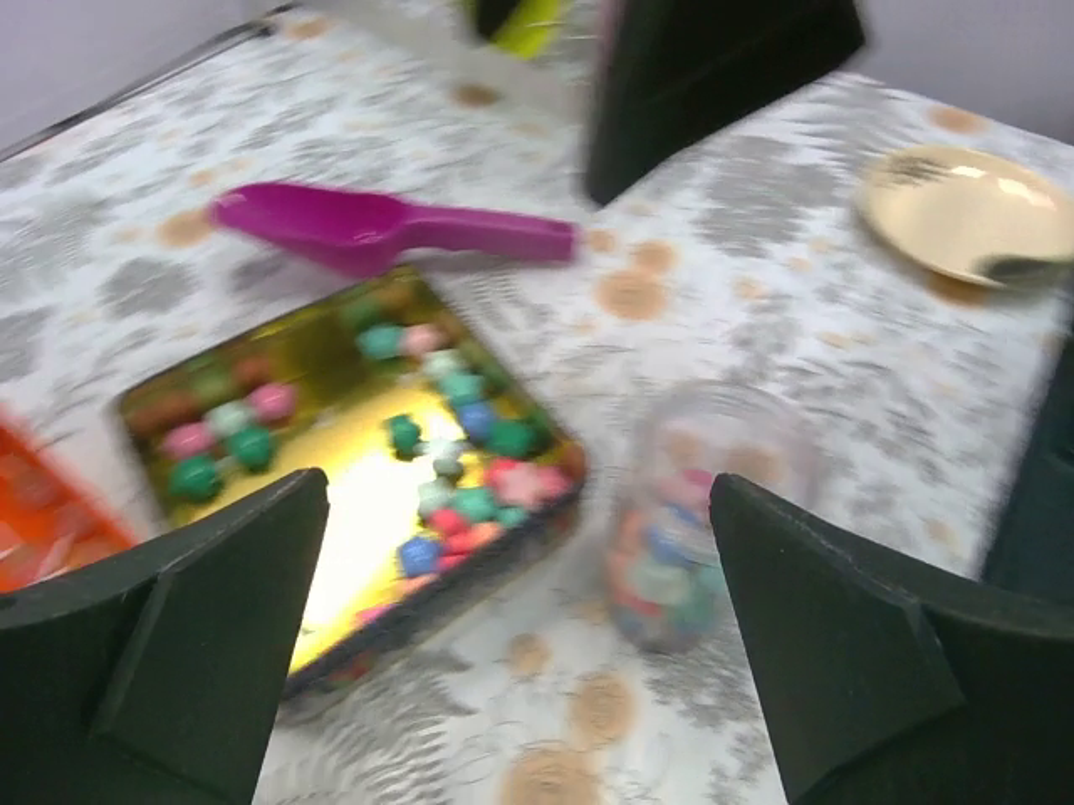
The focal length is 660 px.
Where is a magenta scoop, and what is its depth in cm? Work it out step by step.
Location: (353, 233)
Edges: (214, 218), (571, 258)
Size in pixels = √((571 - 214)² + (258 - 218)²) = 359 px
Actual size ≈ 22.4 cm
Distance = focal length × actual size / size in pixels = 660 × 22.4 / 359 = 41.2 cm
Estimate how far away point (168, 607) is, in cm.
8.4
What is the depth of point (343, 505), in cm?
33.6
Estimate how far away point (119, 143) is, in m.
0.523
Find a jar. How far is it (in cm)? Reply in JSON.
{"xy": [702, 431], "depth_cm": 23.4}
